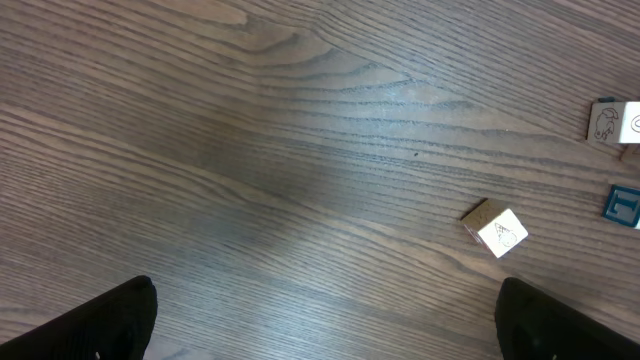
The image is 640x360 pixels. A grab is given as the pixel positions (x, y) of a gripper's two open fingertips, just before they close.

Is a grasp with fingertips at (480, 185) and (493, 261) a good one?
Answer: Yes

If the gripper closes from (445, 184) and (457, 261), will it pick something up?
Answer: No

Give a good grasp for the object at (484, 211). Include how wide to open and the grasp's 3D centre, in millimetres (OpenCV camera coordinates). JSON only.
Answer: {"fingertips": [[461, 244], [511, 203]], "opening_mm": 53, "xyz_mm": [139, 37, 272]}

